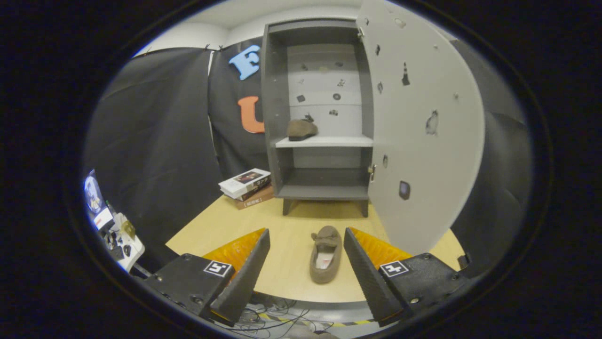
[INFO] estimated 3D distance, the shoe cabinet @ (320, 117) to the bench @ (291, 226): 52.8 centimetres
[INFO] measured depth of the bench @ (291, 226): 53.4 centimetres
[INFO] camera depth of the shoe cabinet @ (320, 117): 63.8 centimetres
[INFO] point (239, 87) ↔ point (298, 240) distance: 105.4 centimetres
